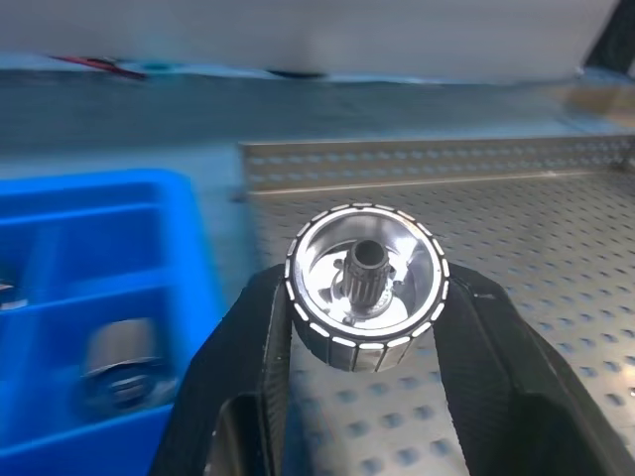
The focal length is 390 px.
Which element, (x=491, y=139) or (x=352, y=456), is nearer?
(x=352, y=456)

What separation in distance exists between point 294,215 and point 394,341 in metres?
0.21

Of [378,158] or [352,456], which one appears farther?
[378,158]

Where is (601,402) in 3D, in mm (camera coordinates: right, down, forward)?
(128, 74, 175)

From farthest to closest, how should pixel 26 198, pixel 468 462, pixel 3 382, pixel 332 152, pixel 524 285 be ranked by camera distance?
pixel 332 152 → pixel 524 285 → pixel 26 198 → pixel 3 382 → pixel 468 462

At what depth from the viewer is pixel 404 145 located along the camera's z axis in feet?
1.08

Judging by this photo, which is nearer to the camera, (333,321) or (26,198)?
(333,321)

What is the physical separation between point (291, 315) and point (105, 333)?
0.09 metres

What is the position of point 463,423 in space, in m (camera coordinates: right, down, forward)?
(0.028, 0.036, 0.076)

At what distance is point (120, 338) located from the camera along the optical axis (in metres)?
0.14

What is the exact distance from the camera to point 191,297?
134 mm

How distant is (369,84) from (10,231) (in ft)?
1.77

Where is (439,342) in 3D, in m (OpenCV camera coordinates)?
(0.029, 0.024, 0.093)

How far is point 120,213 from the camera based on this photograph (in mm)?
192

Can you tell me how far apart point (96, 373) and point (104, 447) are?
36mm

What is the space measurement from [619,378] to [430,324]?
16.8cm

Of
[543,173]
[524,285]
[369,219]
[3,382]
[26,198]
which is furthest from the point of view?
[543,173]

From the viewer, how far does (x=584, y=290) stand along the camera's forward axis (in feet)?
0.79

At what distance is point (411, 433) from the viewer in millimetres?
154

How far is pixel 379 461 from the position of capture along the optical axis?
144 millimetres

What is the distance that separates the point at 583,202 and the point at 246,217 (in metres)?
0.29

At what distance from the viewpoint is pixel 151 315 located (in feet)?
0.52

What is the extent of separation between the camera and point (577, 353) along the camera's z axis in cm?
19.7
